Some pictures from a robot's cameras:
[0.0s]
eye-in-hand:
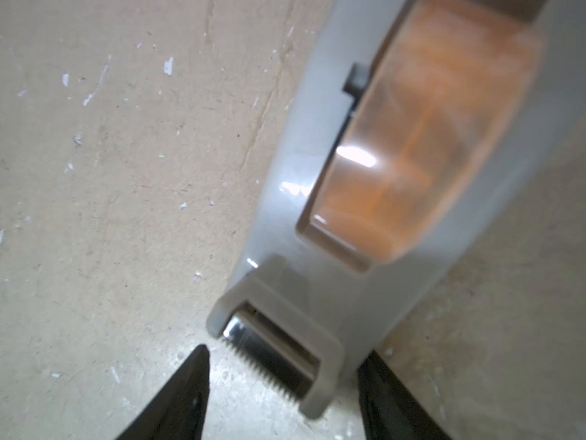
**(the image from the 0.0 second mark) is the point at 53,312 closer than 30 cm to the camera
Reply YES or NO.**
YES

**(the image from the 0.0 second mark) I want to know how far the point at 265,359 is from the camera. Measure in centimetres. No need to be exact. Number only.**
6

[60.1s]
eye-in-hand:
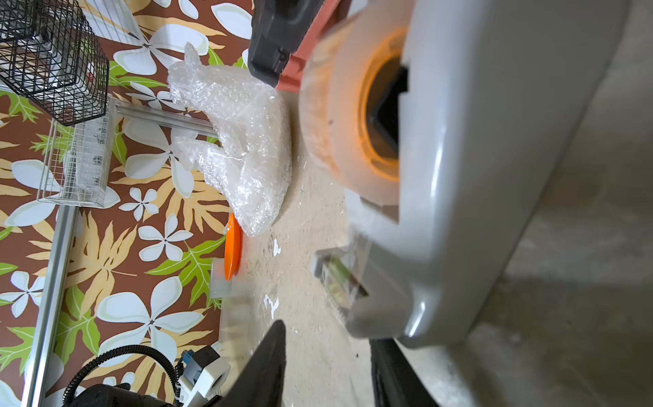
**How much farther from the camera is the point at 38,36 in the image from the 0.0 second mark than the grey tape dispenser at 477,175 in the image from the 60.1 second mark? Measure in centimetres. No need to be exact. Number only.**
9

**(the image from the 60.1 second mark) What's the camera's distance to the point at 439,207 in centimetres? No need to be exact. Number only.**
6

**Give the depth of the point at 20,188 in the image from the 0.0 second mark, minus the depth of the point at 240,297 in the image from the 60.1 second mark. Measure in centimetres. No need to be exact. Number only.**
-32

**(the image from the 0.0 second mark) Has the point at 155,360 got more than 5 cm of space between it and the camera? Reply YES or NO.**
YES

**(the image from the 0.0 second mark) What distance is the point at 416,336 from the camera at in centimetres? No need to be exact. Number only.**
10

